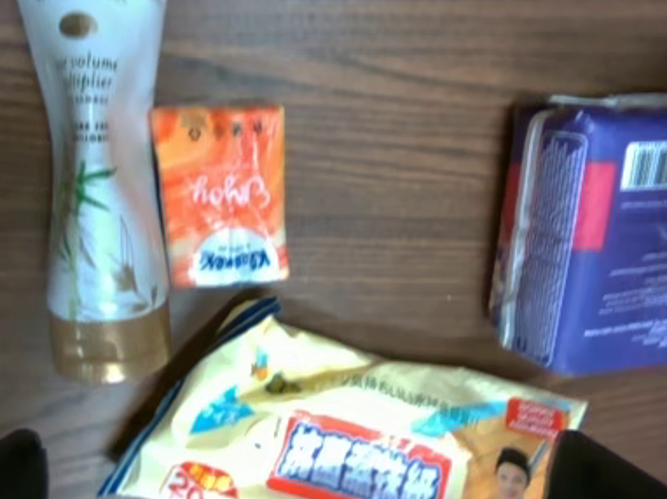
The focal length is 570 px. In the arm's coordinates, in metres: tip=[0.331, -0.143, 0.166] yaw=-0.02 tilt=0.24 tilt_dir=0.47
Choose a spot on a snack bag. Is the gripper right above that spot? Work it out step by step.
Snack bag: at (355, 444)
Spot straight below the gripper: (207, 225)
Gap right in the image ≈ 0.065 m
Gap up in the image ≈ -0.112 m
Image right, in the arm's axes = (cos(yaw), sin(yaw)) = (cos(-0.02), sin(-0.02)) = (1.000, -0.020)
Image up, in the arm's axes = (-sin(yaw), cos(yaw)) = (0.020, 1.000)
Move = gap right * image right + gap up * image up = 0.065 * (1.000, -0.020) + (-0.112) * (0.020, 1.000) = (0.063, -0.113) m
New position = tip + move = (0.331, -0.143) + (0.063, -0.113) = (0.394, -0.256) m
Distance to move = sqrt(0.063^2 + (-0.113)^2) = 0.129 m
Lined up (within 0.02 m)? 0.129 >= 0.02, so no
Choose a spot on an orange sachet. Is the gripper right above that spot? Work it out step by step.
Orange sachet: at (224, 194)
Spot straight below the gripper: (207, 225)
Gap right in the image ≈ 0.007 m
Gap up in the image ≈ 0.012 m
Image right, in the arm's axes = (cos(yaw), sin(yaw)) = (cos(-0.02), sin(-0.02)) = (1.000, -0.020)
Image up, in the arm's axes = (-sin(yaw), cos(yaw)) = (0.020, 1.000)
Move = gap right * image right + gap up * image up = 0.007 * (1.000, -0.020) + 0.012 * (0.020, 1.000) = (0.007, 0.012) m
New position = tip + move = (0.331, -0.143) + (0.007, 0.012) = (0.338, -0.131) m
Distance to move = sqrt(0.007^2 + 0.012^2) = 0.014 m
Lined up (within 0.02 m)? 0.014 < 0.02, so yes
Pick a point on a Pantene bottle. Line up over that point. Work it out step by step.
Pantene bottle: at (96, 175)
Spot straight below the gripper: (207, 225)
Gap right in the image ≈ -0.039 m
Gap up in the image ≈ 0.026 m
Image right, in the arm's axes = (cos(yaw), sin(yaw)) = (cos(-0.02), sin(-0.02)) = (1.000, -0.020)
Image up, in the arm's axes = (-sin(yaw), cos(yaw)) = (0.020, 1.000)
Move = gap right * image right + gap up * image up = -0.039 * (1.000, -0.020) + 0.026 * (0.020, 1.000) = (-0.038, 0.027) m
New position = tip + move = (0.331, -0.143) + (-0.038, 0.027) = (0.293, -0.116) m
Distance to move = sqrt((-0.038)^2 + 0.027^2) = 0.047 m
Lined up already (within 0.02 m)? 0.047 >= 0.02, so no
